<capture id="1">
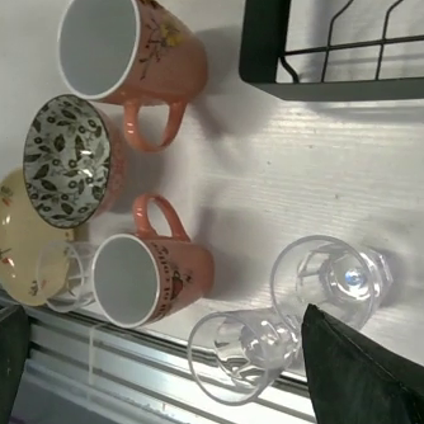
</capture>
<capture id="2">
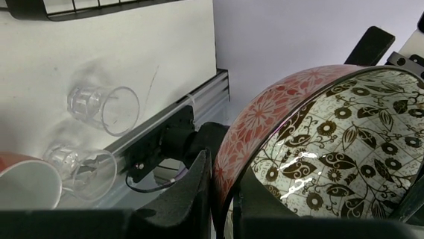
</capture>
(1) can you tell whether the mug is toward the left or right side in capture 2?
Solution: left
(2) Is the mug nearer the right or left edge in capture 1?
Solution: left
